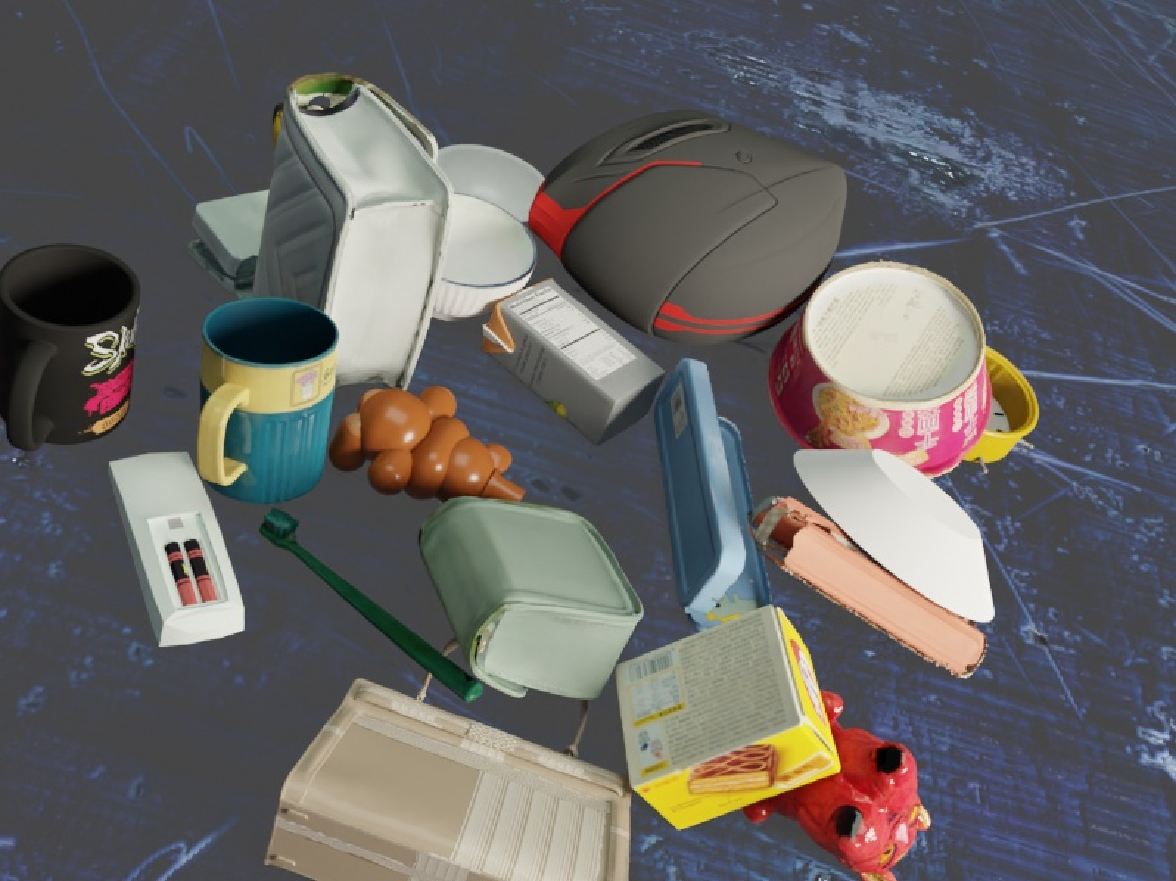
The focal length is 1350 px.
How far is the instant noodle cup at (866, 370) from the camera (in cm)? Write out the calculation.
Edge pixels: (767, 377), (990, 377)
True size ~ 17.4 cm
Size in pixels = 990 - 767 = 223 px
Distance = focal length * true size / size in pixels = 1350 * 17.4 / 223 = 105.3 cm
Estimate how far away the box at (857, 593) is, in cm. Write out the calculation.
Edge pixels: (754, 510), (982, 661)
True size ~ 18.2 cm
Size in pixels = sqrt((982 - 754)**2 + (661 - 510)**2) = 273 px
Distance = focal length * true size / size in pixels = 1350 * 18.2 / 273 = 90.0 cm
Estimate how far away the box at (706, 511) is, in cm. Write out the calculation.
Edge pixels: (680, 361), (730, 618)
True size ~ 18.2 cm
Size in pixels = sqrt((730 - 680)**2 + (618 - 361)**2) = 262 px
Distance = focal length * true size / size in pixels = 1350 * 18.2 / 262 = 93.8 cm
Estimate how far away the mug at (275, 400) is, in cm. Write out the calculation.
Edge pixels: (271, 297), (261, 504)
True size ~ 12.9 cm
Size in pixels = sqrt((271 - 261)**2 + (504 - 297)**2) = 207 px
Distance = focal length * true size / size in pixels = 1350 * 12.9 / 207 = 84.1 cm
